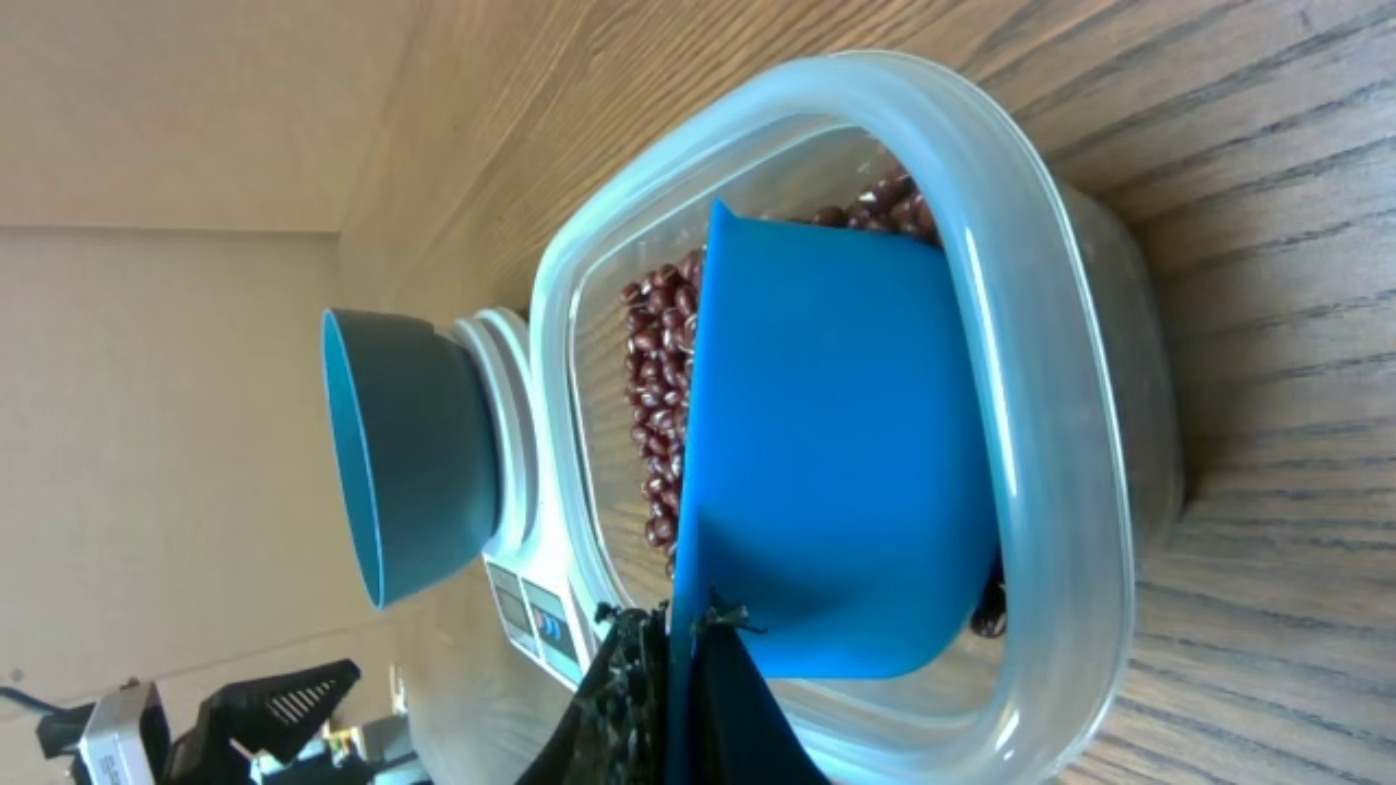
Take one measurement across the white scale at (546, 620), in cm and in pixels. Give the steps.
Actual size ≈ 21.4 cm
Edge pixels: (475, 316), (560, 682)
Size in the image = √((560 − 475)² + (682 − 316)²) = 376 px
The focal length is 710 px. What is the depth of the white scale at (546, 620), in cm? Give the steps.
Distance from the camera = focal length × actual size ÷ size in the image = 710 × 21.4 ÷ 376 = 40.4 cm
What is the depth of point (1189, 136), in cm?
12.5
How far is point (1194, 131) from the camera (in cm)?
12.4
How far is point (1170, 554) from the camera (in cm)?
13.7
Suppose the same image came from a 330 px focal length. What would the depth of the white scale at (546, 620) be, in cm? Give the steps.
Distance from the camera = focal length × actual size ÷ size in the image = 330 × 21.4 ÷ 376 = 18.8 cm
